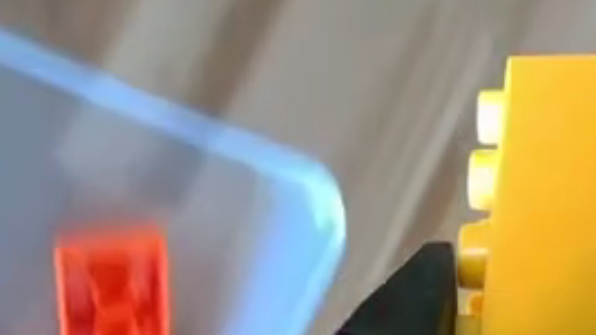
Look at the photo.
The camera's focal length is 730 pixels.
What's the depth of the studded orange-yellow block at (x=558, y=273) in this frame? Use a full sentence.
From the viewpoint of this photo, the studded orange-yellow block at (x=558, y=273) is 83 mm away.
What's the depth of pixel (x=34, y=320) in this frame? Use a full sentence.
From the viewpoint of this photo, pixel (x=34, y=320) is 272 mm away.
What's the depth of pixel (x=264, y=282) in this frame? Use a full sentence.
From the viewpoint of this photo, pixel (x=264, y=282) is 295 mm away.
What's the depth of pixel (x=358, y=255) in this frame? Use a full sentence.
From the viewpoint of this photo, pixel (x=358, y=255) is 307 mm away.
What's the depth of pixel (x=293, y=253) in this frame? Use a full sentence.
From the viewpoint of this photo, pixel (x=293, y=253) is 296 mm away.
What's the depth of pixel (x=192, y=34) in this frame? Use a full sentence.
From the viewpoint of this photo, pixel (x=192, y=34) is 267 mm away.
